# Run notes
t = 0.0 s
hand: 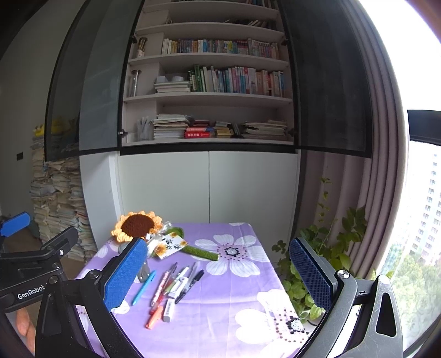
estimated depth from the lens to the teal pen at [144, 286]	0.35 metres
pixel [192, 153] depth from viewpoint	0.86 metres
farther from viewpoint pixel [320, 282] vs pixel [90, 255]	Pixel [90, 255]
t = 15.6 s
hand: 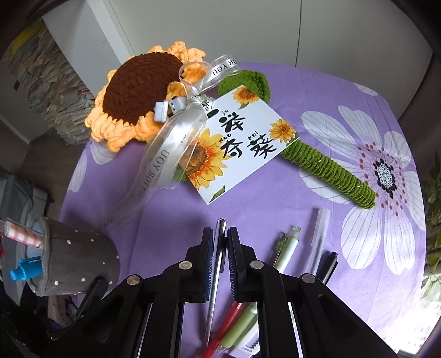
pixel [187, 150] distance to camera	0.14 metres
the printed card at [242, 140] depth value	0.15 metres
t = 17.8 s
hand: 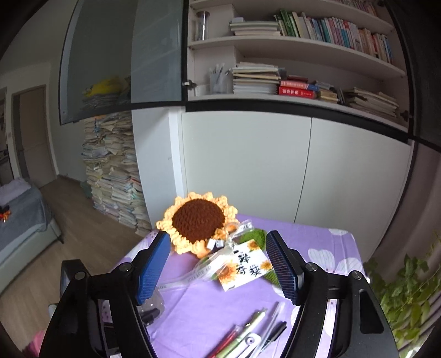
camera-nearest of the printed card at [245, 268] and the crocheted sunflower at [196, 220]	The printed card
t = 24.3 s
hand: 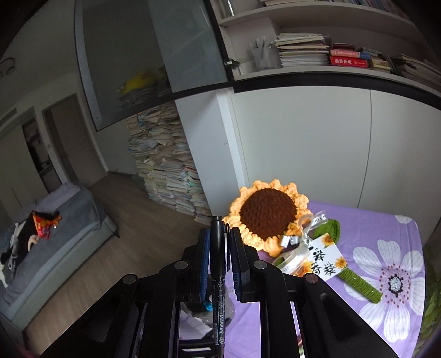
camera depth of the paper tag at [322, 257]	0.26 metres
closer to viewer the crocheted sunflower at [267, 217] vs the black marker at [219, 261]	The black marker
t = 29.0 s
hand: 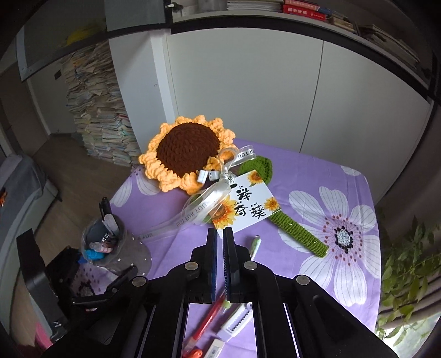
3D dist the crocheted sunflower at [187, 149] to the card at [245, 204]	0.14 metres
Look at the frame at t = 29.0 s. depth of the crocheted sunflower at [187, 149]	0.31 metres
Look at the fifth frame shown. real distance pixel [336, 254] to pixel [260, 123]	0.51 metres
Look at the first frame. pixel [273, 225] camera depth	1.01 metres
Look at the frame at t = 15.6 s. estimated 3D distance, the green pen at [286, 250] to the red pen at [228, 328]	0.09 metres
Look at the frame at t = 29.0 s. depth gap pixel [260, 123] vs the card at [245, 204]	0.32 metres
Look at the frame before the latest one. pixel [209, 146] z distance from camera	0.73 metres
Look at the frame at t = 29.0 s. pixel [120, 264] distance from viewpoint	0.16 metres
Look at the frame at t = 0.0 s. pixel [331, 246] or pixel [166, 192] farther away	Pixel [166, 192]
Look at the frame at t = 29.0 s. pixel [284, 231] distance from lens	0.27 metres
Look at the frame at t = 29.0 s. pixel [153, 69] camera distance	0.47 metres
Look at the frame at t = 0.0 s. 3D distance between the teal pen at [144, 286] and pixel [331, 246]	0.79 metres
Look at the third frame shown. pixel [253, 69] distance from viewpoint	0.54 metres
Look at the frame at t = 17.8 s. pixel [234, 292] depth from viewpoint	0.29 metres
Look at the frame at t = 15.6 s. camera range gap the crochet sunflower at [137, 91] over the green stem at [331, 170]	0.03 metres
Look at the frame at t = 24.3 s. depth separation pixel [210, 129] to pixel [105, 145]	1.97 metres
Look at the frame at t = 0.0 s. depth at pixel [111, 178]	0.79 metres
